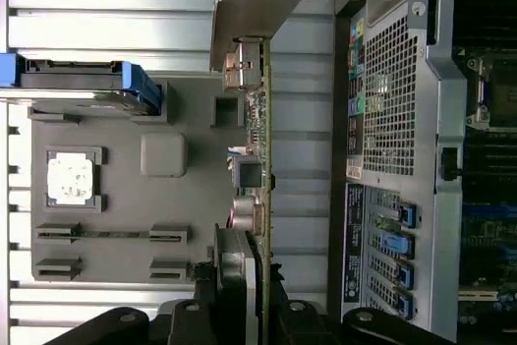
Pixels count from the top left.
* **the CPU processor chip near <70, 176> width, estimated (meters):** 0.044
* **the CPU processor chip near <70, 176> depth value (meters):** 0.372
